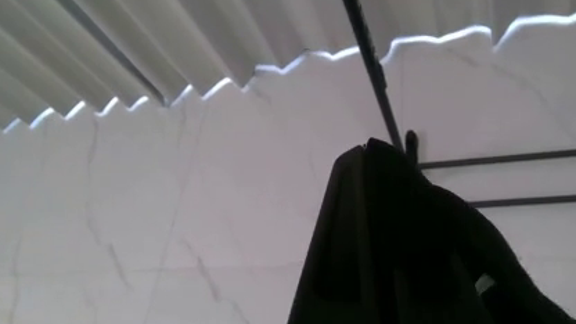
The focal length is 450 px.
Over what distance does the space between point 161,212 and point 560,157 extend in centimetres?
130.6

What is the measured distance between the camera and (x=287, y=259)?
1370 mm

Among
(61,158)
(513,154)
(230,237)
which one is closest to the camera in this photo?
(513,154)

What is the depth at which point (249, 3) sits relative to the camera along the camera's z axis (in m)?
1.50

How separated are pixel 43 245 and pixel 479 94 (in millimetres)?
1661

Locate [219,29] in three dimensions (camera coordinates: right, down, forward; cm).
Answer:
(-22.8, -45.0, 157.4)

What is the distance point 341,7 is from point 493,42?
1.772 feet

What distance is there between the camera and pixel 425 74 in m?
1.55

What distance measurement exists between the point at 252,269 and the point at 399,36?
97.3 centimetres

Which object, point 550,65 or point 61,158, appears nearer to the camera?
point 550,65

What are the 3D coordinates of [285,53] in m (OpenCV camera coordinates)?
(-0.003, -0.408, 1.715)

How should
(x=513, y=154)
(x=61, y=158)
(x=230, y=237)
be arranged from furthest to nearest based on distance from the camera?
(x=61, y=158)
(x=230, y=237)
(x=513, y=154)

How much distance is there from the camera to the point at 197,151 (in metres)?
1.73

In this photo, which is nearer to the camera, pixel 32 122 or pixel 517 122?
pixel 517 122

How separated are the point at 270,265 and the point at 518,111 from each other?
90.1 cm

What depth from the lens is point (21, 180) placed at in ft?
6.57

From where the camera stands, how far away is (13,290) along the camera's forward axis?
170.3 cm

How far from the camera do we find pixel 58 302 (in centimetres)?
159.9

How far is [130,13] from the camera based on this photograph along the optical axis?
1.52 m

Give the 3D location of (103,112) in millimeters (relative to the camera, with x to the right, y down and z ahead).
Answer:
(-791, -211, 2032)

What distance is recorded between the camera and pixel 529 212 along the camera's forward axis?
1.17 meters

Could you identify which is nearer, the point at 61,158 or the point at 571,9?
the point at 571,9

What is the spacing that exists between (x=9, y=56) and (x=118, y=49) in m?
0.45
